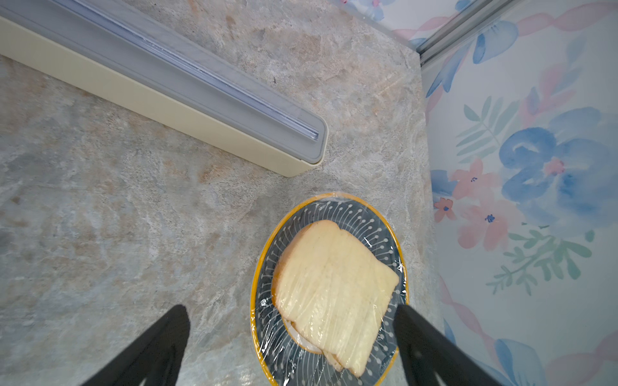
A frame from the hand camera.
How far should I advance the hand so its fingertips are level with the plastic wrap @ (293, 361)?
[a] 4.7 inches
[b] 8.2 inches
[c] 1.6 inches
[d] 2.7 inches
d
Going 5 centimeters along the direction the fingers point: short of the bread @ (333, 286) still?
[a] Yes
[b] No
a
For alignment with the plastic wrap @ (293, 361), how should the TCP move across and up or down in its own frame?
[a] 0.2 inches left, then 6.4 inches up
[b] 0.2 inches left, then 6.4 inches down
b
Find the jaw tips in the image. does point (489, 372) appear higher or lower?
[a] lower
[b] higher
a
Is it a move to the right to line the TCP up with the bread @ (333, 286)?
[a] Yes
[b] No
a
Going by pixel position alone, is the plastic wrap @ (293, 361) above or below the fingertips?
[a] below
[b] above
a
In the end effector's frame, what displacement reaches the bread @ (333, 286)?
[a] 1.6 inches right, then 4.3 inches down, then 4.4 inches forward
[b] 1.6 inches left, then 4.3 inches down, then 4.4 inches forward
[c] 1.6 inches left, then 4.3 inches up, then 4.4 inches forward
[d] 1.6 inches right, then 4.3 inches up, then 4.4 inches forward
a
